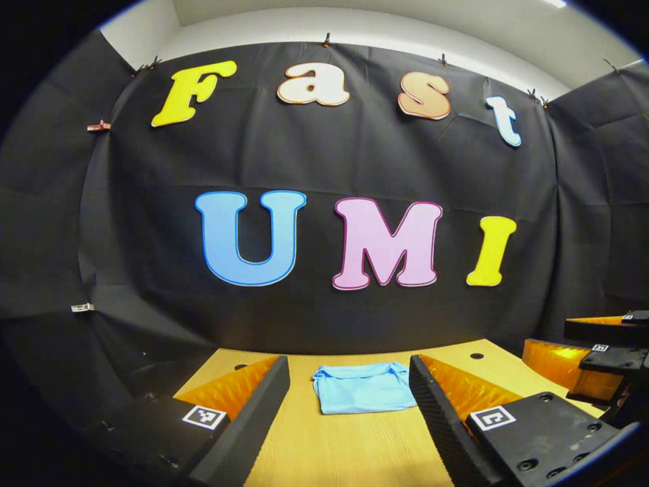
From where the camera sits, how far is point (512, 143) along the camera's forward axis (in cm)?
72.5

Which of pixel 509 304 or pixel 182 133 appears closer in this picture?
pixel 182 133

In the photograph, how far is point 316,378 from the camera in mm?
671

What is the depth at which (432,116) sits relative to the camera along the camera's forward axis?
0.74 metres

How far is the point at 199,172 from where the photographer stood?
71.1 centimetres

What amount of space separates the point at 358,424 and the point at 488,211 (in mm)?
854

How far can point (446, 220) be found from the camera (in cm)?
75.9

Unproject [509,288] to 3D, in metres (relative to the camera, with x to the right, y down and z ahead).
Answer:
(0.717, 0.202, 0.781)

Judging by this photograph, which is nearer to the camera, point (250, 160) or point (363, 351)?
point (250, 160)

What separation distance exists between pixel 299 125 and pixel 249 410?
0.83m

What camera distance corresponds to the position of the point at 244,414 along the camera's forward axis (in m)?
0.08

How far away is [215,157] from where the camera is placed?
2.342 ft

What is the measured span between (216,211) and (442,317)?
2.840 feet

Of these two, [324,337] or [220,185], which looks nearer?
[220,185]

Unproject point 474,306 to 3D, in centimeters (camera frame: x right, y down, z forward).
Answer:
(55.9, 27.2, 80.1)

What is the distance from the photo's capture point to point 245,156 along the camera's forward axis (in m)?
0.72

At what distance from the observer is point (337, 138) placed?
0.74 metres

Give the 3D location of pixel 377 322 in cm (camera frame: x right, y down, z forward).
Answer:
(17.2, 30.0, 79.4)

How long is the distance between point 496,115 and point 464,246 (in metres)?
0.66

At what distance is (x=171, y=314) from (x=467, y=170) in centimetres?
117.5

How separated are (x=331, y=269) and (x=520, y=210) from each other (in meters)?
0.76
